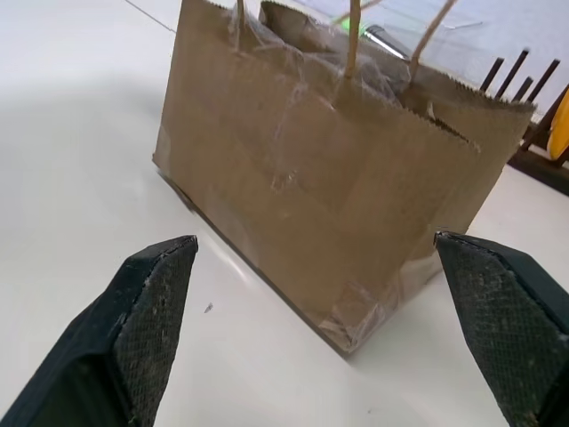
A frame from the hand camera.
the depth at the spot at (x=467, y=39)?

22.8 inches.

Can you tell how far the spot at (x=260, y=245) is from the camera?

7.8 inches.

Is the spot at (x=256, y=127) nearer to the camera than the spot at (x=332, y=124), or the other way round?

The spot at (x=332, y=124).

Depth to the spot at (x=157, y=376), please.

2.9 inches.

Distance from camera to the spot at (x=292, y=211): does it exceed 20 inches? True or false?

False.

